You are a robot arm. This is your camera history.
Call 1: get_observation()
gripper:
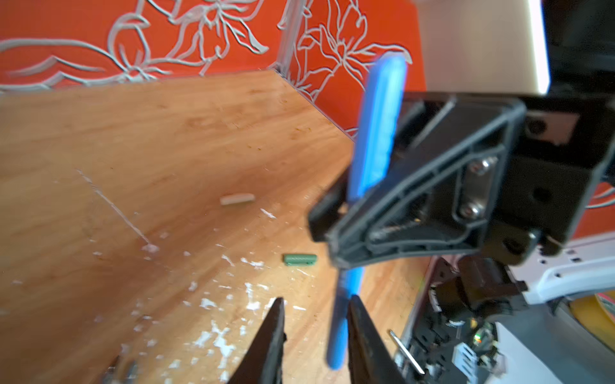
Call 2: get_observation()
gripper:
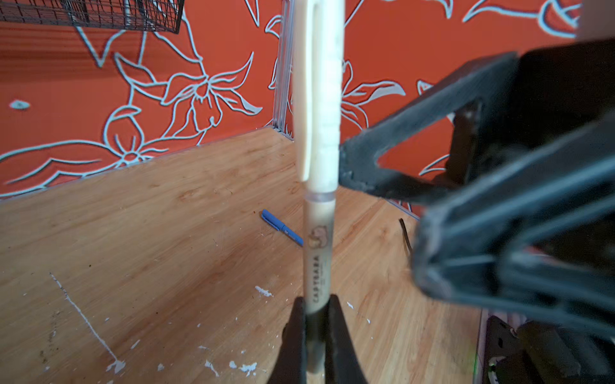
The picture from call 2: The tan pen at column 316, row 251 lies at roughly 0.08 m from the camera.
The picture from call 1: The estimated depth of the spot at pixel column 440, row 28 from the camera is 0.10 m.
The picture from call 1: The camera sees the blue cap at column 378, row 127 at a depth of 0.07 m.
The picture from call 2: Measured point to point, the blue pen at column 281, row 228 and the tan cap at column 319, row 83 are 0.39 m apart.
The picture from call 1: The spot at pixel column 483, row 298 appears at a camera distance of 0.31 m.
